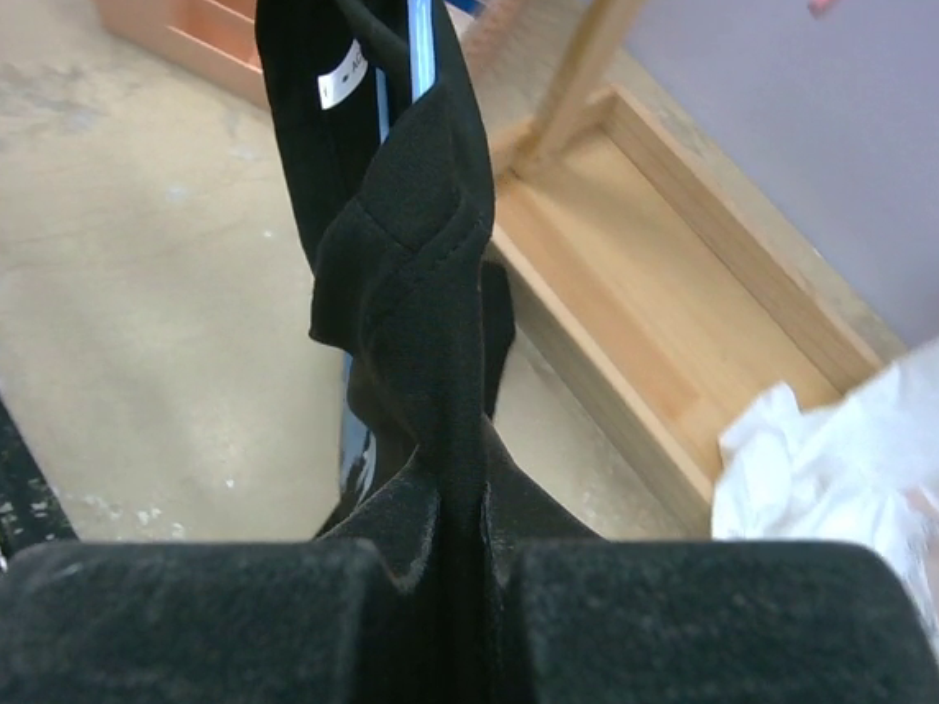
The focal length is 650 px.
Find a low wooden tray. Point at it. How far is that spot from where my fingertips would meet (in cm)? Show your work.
Where the fingertips would meet: pixel (460, 423), depth ≈ 15.0 cm
Low wooden tray: pixel (664, 312), depth ≈ 59.1 cm
Ahead = object depth - fingertip depth = 59.1 - 15.0 = 44.1 cm
Right of the fingertips ≈ 18.3 cm
Down from the fingertips ≈ -5.5 cm
Distance = √(ahead² + right² + down²) = √(44.1² + 18.3² + (-5.5)²) = 48.1 cm
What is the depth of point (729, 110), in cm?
68.3
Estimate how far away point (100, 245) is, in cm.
50.8
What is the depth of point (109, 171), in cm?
53.5
